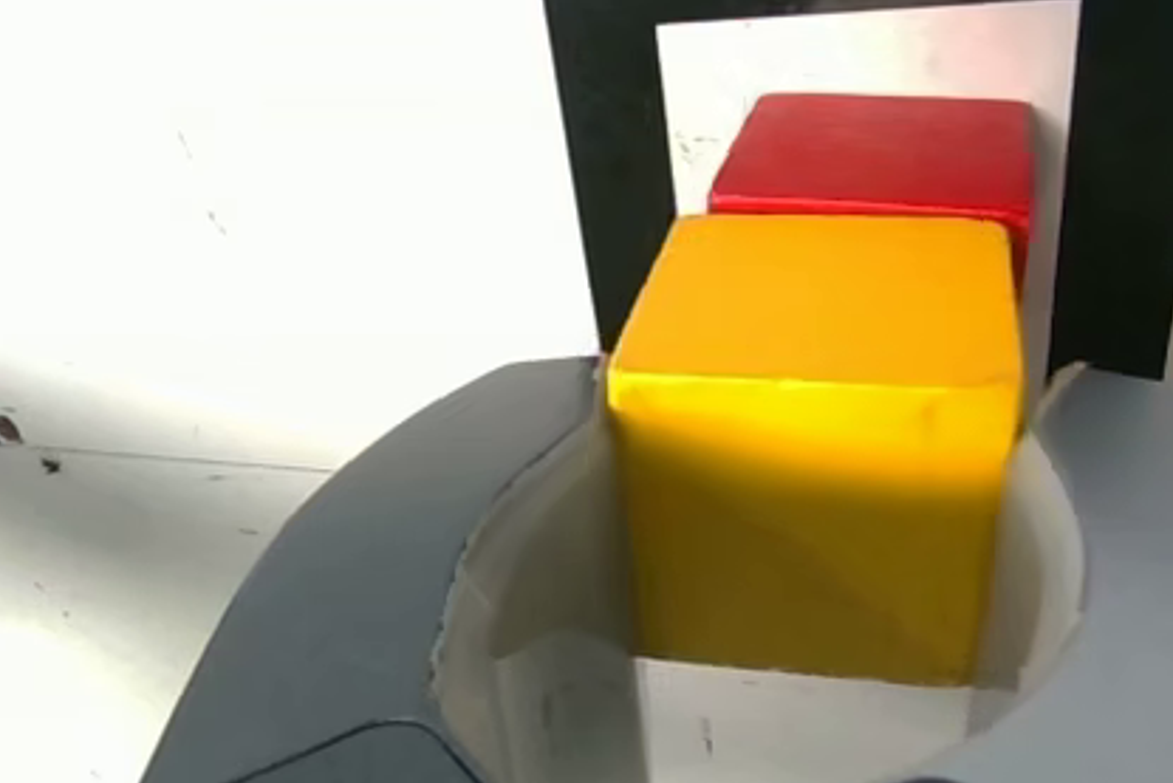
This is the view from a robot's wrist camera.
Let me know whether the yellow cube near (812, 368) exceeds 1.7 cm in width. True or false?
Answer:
True
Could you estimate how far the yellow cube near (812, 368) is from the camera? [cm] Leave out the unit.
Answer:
10.3
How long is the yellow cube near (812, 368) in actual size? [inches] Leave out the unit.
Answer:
2.0
